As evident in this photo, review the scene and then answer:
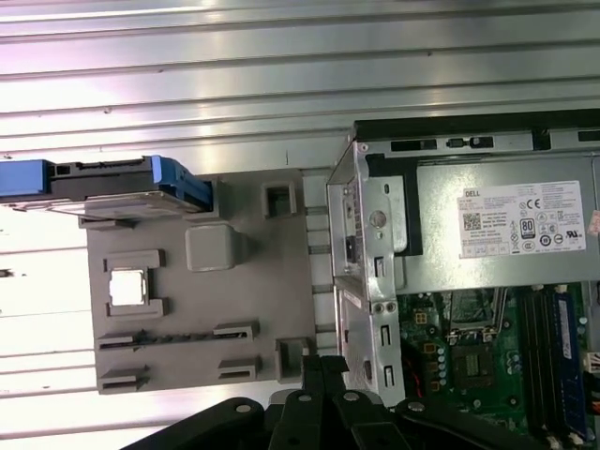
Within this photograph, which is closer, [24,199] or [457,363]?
[24,199]

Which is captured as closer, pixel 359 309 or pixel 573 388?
pixel 359 309

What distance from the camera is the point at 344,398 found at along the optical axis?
11.8 cm

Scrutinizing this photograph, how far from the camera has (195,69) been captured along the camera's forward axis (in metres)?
0.382

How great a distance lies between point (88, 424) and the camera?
0.367 meters

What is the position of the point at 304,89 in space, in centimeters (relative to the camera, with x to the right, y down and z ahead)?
(0.6, -14.6, 38.4)

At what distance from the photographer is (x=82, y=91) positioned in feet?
1.246

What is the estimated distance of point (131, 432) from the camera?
1.204 ft

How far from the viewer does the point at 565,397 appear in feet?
1.145

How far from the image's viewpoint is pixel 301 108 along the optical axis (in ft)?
1.256

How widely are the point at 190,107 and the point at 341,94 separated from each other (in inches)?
6.16

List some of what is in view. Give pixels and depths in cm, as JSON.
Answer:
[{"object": "disk", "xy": [117, 183], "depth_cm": 22.2}]

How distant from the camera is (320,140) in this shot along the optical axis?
382 mm

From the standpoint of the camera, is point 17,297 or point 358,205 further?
point 17,297

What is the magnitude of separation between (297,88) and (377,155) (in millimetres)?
205

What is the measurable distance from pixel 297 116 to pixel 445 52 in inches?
6.78

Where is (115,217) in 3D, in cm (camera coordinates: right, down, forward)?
(-15.9, -1.2, 32.2)

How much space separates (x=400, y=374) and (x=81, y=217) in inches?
11.52
